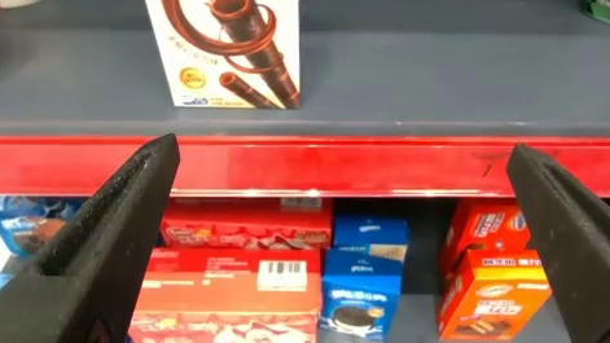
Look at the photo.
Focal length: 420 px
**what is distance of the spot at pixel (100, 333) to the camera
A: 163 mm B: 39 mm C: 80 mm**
C: 80 mm

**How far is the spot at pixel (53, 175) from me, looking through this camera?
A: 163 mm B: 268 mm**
B: 268 mm

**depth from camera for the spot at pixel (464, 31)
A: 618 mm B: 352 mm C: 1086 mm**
B: 352 mm

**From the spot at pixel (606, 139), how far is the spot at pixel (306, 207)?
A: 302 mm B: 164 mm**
A: 302 mm

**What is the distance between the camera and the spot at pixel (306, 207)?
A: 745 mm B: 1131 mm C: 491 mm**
C: 491 mm

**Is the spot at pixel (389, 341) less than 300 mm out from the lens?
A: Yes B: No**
B: No

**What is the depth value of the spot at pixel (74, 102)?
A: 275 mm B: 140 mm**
A: 275 mm

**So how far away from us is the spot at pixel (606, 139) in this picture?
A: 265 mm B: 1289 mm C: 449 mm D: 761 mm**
A: 265 mm

